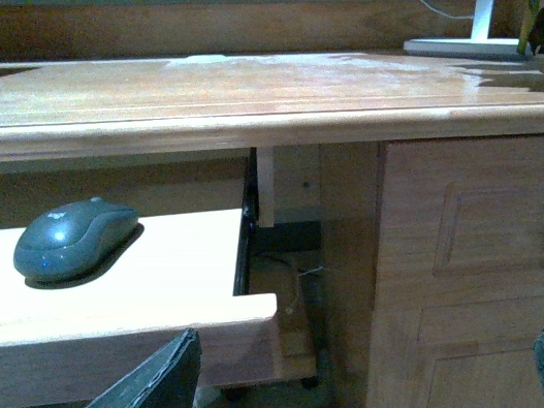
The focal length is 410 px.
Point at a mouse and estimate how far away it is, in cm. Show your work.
Pixel: (67, 242)
Edge pixels: (13, 260), (138, 219)
Size in pixels = sqrt((138 - 13)^2 + (260 - 219)^2) = 132 px
Physical size: about 8.7 cm
Depth = focal length * physical size / size in pixels = 410 * 8.7 / 132 = 27.0 cm
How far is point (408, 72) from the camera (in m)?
0.531
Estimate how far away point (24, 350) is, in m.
0.188
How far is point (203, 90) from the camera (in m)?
0.419
